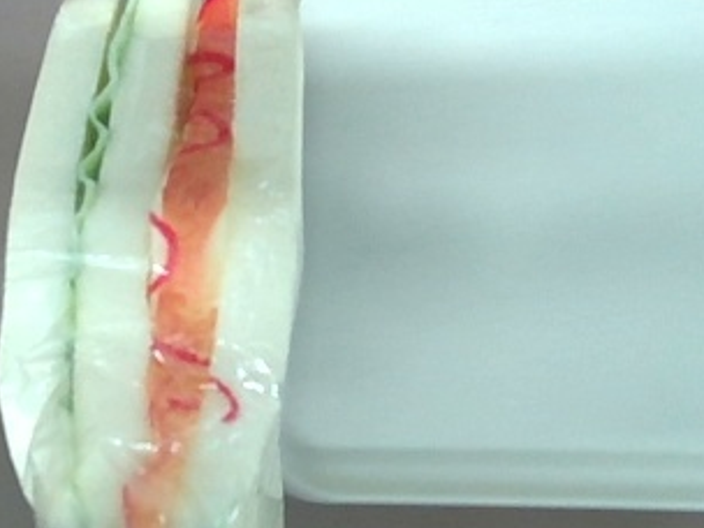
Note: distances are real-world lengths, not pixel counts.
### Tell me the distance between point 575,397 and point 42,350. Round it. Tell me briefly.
Around 28cm, point to point.

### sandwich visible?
yes

